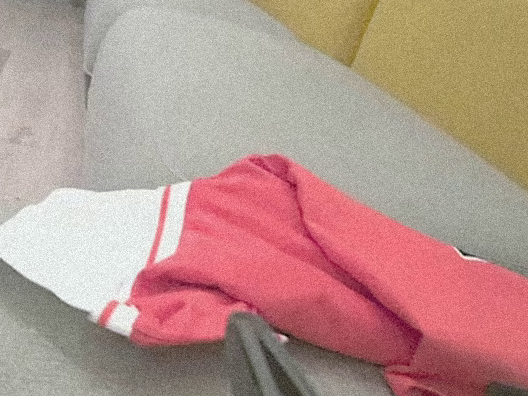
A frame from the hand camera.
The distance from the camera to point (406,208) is 68.5 centimeters.
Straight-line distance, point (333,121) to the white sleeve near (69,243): 59.8 centimeters.
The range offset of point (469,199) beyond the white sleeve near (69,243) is 46.6 centimeters.
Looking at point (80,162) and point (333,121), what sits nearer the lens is point (333,121).
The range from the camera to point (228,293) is 27.3 centimeters.
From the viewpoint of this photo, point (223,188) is 35.5 centimeters away.
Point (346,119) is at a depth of 89.2 centimeters.
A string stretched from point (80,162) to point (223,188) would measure 115.6 centimeters.
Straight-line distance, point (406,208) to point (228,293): 43.9 centimeters.
